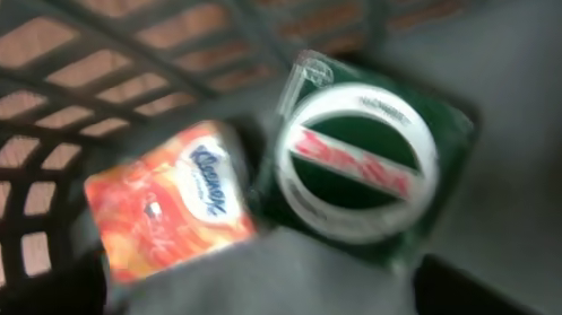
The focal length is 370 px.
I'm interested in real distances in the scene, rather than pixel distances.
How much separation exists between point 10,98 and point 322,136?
10.9 centimetres

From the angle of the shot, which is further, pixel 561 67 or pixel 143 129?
pixel 143 129

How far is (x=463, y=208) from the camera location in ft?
0.493

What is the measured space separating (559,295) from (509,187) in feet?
0.138

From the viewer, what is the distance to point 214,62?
0.130 meters

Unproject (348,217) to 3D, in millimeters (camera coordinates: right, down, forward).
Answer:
(25, 22, 140)

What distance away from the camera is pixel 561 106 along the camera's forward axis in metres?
0.142

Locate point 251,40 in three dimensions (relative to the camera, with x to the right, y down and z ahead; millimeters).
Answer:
(-10, -39, 120)

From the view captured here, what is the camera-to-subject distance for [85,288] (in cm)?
8.4

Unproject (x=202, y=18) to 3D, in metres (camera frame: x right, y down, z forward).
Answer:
(-0.022, -0.039, 0.101)

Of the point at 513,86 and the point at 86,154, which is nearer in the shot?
the point at 513,86

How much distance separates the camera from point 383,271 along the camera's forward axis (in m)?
0.157

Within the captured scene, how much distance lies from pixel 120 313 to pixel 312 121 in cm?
14.1

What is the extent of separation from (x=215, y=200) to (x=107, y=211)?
0.053 meters

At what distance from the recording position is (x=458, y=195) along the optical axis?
0.494 feet

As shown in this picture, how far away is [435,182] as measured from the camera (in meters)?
0.132

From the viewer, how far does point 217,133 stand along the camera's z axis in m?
0.151

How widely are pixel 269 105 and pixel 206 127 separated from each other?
31 mm

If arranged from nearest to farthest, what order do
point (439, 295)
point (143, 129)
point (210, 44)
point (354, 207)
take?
point (439, 295) → point (210, 44) → point (354, 207) → point (143, 129)

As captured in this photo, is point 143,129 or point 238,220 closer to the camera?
point 238,220

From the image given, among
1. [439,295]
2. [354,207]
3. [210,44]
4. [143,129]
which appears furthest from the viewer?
[143,129]

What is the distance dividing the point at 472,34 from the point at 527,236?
0.080 metres

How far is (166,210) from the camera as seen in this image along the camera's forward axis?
152 mm
